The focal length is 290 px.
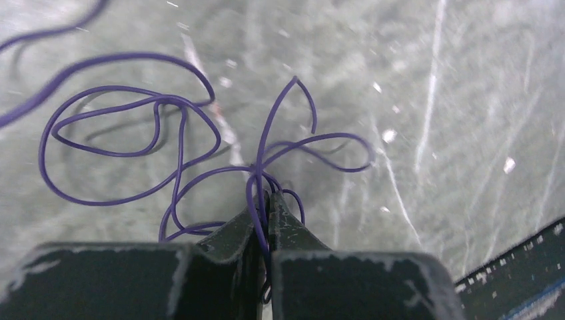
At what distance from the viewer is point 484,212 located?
206 millimetres

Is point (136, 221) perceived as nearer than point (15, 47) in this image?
No

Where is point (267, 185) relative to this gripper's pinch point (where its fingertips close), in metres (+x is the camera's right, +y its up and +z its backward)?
(-0.001, 0.005, -0.002)

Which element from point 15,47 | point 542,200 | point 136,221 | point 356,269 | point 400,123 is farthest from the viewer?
point 542,200

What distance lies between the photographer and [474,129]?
18.4 cm

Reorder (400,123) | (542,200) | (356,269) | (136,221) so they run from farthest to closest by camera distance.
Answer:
(542,200) → (400,123) → (136,221) → (356,269)

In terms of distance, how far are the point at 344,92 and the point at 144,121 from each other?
0.10 m

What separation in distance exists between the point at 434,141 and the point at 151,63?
162 millimetres

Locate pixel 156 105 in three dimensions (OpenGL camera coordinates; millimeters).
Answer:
(-55, 25, -127)

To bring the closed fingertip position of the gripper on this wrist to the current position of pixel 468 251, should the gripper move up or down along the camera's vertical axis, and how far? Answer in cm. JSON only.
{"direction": "down", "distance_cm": 4.9}

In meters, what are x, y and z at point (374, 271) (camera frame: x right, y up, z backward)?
(0.010, -0.012, -0.032)

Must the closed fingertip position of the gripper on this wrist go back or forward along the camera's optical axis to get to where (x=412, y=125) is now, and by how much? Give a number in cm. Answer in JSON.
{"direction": "forward", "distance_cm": 2.0}

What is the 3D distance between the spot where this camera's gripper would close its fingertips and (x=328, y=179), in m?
0.04

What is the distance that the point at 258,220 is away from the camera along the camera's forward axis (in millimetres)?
100

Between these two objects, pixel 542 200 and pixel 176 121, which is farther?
pixel 542 200

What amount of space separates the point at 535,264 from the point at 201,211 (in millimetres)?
279

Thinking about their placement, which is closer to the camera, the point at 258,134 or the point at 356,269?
the point at 356,269

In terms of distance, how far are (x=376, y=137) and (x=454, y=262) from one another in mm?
124

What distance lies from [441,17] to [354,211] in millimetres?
119

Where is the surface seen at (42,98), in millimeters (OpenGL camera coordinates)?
(-96, 25, -114)

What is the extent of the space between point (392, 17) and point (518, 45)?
94 mm

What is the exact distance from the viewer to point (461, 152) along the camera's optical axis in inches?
7.30

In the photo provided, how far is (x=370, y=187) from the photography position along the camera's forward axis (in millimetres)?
171

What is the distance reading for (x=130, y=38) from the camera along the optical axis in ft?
0.39

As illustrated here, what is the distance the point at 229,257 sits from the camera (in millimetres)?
67

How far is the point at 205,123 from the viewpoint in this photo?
13.5 centimetres

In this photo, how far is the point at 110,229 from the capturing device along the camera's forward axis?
134 mm
